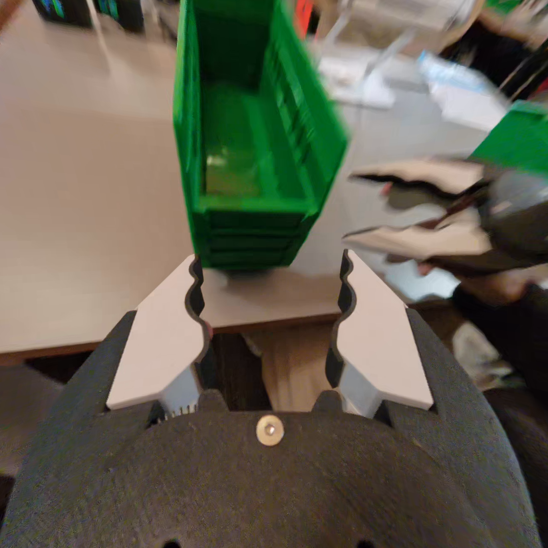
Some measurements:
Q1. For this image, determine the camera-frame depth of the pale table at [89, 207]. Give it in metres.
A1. 0.263 m

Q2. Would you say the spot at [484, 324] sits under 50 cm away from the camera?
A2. yes

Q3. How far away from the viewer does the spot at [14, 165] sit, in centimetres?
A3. 26.6 cm

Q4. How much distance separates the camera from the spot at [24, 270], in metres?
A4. 0.219 m

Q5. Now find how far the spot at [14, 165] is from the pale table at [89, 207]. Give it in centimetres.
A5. 10.2 cm

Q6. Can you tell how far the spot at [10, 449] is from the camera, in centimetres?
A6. 34.0 cm

